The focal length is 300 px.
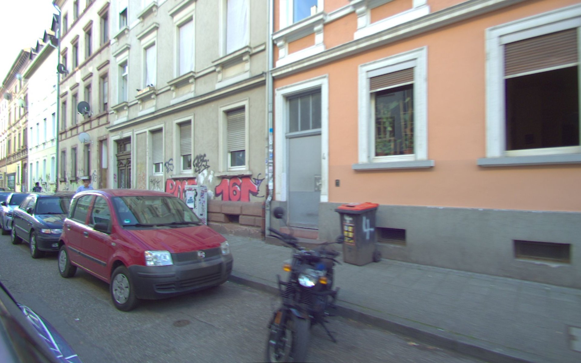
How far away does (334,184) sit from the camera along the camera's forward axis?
6.55 metres

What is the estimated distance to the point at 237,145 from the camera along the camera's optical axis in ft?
29.4

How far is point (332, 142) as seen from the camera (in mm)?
6605

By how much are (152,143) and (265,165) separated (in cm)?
677

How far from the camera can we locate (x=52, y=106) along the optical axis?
74.6ft

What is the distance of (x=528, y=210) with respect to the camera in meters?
4.31

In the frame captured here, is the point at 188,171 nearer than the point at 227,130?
No

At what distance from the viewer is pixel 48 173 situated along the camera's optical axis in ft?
76.5

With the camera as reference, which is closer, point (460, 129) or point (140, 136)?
point (460, 129)

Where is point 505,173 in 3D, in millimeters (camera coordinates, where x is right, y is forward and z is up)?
(3331, 4574, 106)

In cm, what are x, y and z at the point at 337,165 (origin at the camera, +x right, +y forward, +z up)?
(111, 652, 33)

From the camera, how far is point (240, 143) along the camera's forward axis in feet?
29.2

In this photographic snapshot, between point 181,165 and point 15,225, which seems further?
point 181,165

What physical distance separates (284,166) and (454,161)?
384cm

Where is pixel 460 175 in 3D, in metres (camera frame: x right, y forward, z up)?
(2.88, 4.99, 0.08)

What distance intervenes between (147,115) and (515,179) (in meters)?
12.0

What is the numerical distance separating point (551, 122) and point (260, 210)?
7.87 m

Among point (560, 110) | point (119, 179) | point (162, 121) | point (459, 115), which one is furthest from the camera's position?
point (119, 179)

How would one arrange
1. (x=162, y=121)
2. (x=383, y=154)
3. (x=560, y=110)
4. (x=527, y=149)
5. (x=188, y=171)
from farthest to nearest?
(x=162, y=121) → (x=188, y=171) → (x=560, y=110) → (x=383, y=154) → (x=527, y=149)

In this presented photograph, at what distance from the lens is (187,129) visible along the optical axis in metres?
10.7

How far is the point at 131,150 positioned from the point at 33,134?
2102cm

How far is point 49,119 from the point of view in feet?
77.2

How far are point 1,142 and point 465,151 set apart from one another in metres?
55.4
